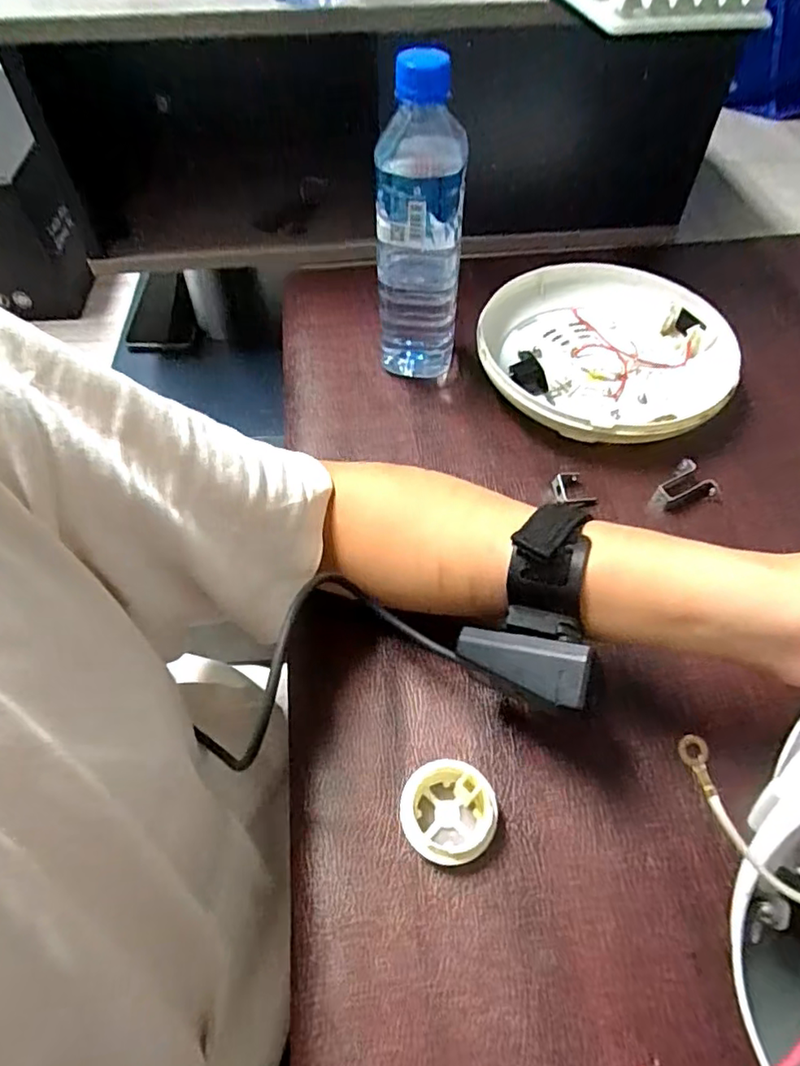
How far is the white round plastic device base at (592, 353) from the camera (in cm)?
49.7
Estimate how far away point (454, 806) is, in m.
0.292
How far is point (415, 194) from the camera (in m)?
0.410
